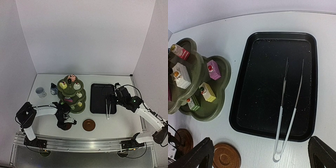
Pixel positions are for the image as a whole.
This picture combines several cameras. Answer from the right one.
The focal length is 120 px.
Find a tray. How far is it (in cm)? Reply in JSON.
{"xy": [264, 70], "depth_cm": 38.5}
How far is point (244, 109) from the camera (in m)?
0.358
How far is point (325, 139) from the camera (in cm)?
27.8
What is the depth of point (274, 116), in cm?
33.2
